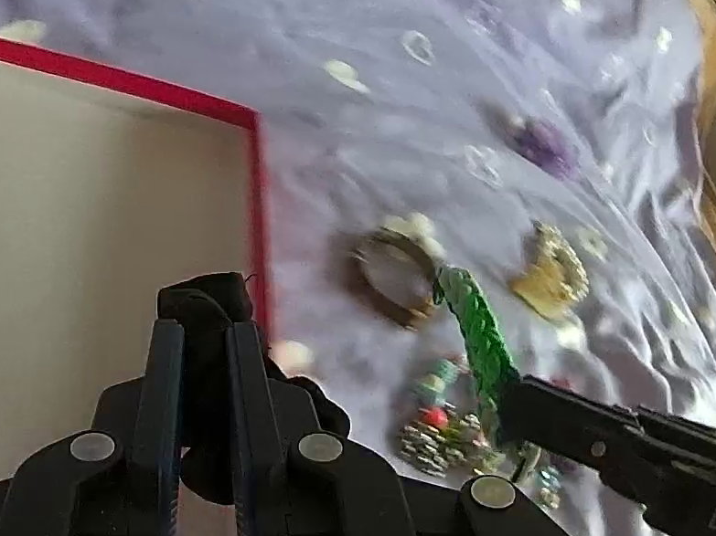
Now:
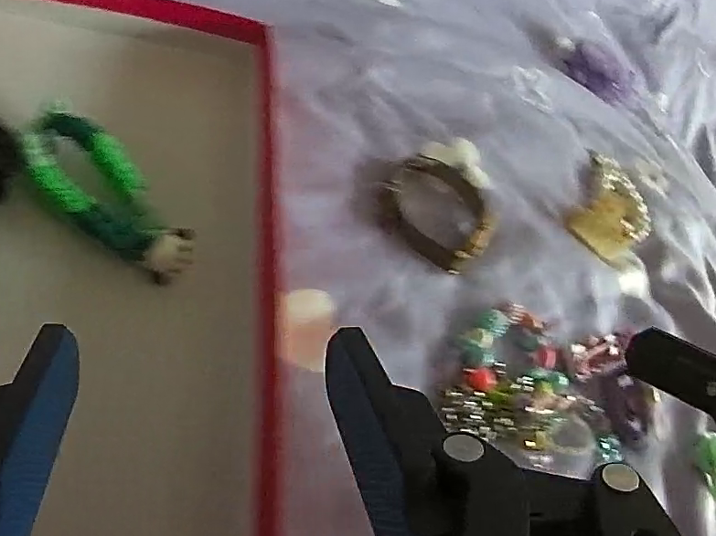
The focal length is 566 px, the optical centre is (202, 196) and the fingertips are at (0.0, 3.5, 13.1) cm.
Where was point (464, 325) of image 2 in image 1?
[419, 373]
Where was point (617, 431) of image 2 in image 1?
[556, 463]
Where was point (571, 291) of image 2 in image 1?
[513, 345]
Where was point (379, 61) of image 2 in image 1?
[346, 143]
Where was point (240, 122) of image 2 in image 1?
[232, 196]
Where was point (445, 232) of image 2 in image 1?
[404, 295]
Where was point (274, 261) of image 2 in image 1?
[266, 317]
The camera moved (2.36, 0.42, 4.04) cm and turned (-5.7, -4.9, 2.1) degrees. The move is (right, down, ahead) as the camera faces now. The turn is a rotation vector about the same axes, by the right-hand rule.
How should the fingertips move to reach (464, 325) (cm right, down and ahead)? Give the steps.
Same point in image 1: (419, 373)
Lens distortion: too large to triangulate
Estimated depth ≈ 23.2 cm
Right of the camera ≈ 11.9 cm
Down from the camera ≈ 5.8 cm
Offset = (right, down, depth) − fingertips = (11.9, 5.8, 23.2) − (0.0, 3.5, 13.1) = (11.9, 2.3, 10.1) cm
If I closed now, would that point be between the fingertips? no
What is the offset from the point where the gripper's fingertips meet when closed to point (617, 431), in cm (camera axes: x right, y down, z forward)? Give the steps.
Same point in image 1: (556, 463)
Lens distortion: too large to triangulate
Estimated depth ≈ 20.8 cm
Right of the camera ≈ 20.8 cm
Down from the camera ≈ 11.8 cm
Offset = (right, down, depth) − fingertips = (20.8, 11.8, 20.8) − (0.0, 3.5, 13.1) = (20.8, 8.3, 7.7) cm
If I closed now, would that point be between the fingertips? no
